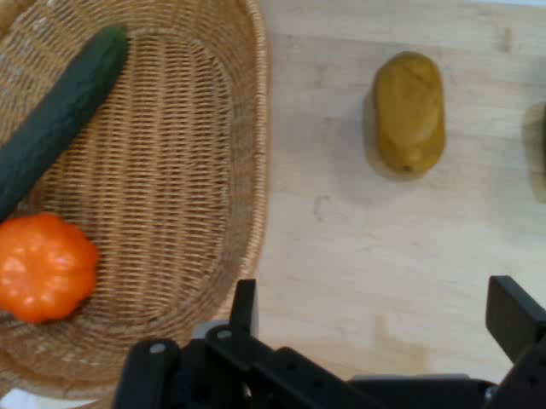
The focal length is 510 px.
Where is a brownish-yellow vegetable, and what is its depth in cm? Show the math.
Position in the image: (409, 112)
Edges: (405, 52), (413, 175)
Span in the image = √((413 − 405)² + (175 − 52)²) = 123 px
Physical span ≈ 9.1 cm
Depth = focal length × physical span ÷ span in the image = 510 × 9.1 ÷ 123 = 37.7 cm
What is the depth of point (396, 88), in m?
0.37
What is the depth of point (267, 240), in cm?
41.7
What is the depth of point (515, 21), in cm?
42.6
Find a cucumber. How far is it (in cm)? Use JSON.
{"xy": [59, 115], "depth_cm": 41.3}
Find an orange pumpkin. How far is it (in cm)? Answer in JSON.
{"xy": [45, 266], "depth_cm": 37.6}
